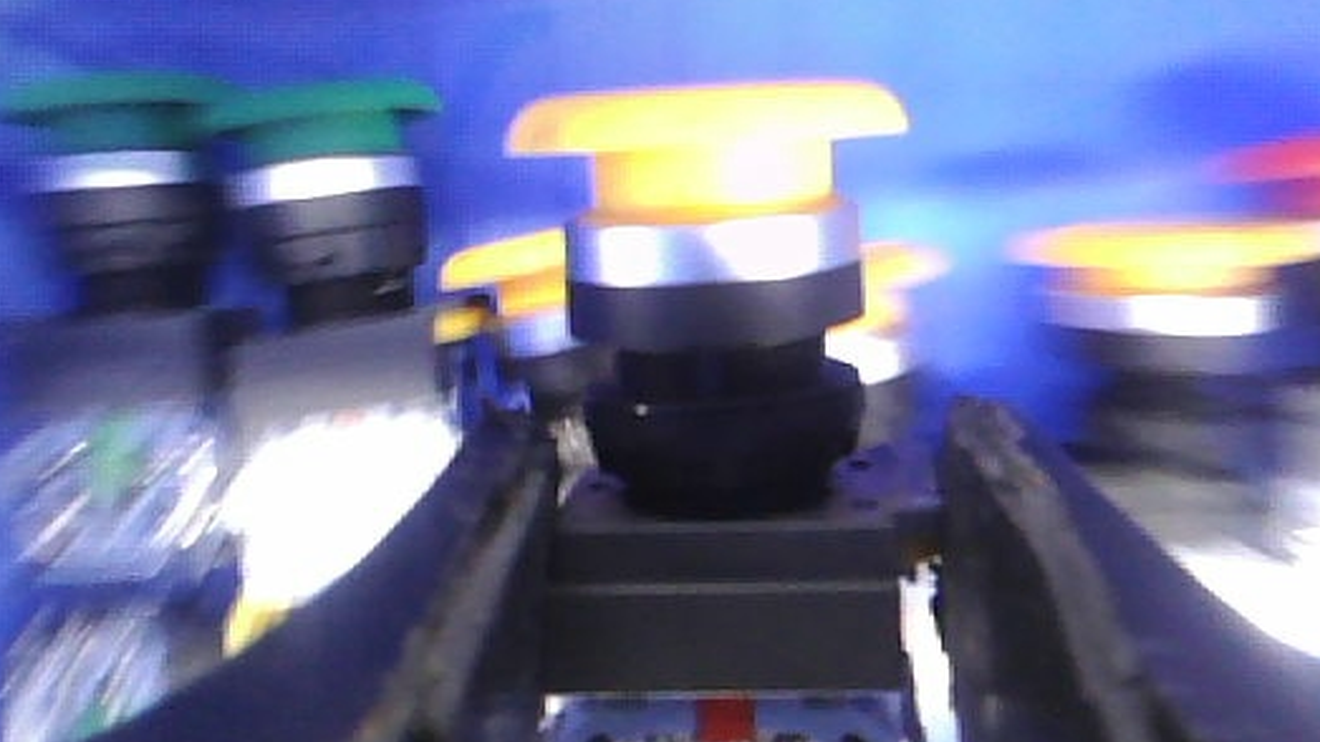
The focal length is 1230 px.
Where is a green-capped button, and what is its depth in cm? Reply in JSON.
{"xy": [336, 114], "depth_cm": 20.4}
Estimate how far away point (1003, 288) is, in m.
0.233
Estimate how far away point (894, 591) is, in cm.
10.0
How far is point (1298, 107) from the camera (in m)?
0.236
